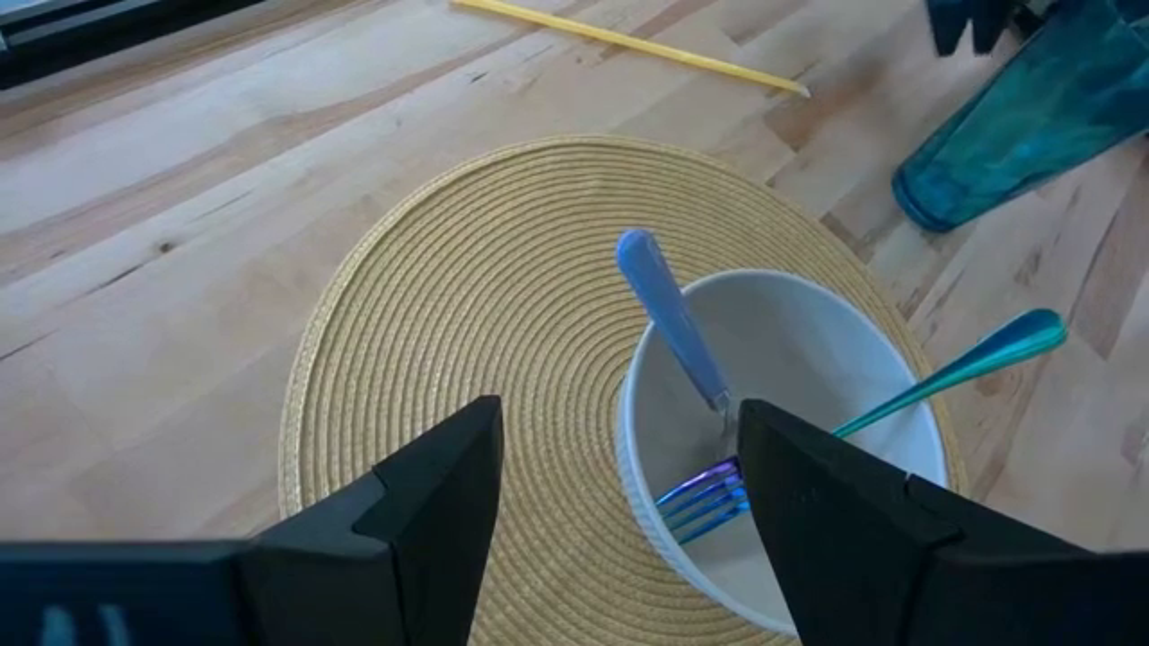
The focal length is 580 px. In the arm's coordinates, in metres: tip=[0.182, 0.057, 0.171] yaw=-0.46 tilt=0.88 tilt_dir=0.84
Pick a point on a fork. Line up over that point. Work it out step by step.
Fork: at (862, 413)
Going straight down, the gripper lands at: (470, 553)
Error right in the picture ≈ 0.197 m
Error up in the picture ≈ 0.073 m
Picture right, in the arm's axes = (cos(yaw), sin(yaw)) = (cos(-0.46), sin(-0.46)) = (0.896, -0.444)
Picture up, in the arm's axes = (-sin(yaw), cos(yaw)) = (0.444, 0.896)
Move = error right * picture right + error up * picture up = 0.197 * (0.896, -0.444) + 0.073 * (0.444, 0.896) = (0.209, -0.022) m
New position = tip + move = (0.182, 0.057) + (0.209, -0.022) = (0.391, 0.035) m
Length of the move = sqrt(0.209^2 + (-0.022)^2) = 0.210 m
Lined up before the move (within 0.02 m)? 0.210 >= 0.02, so no
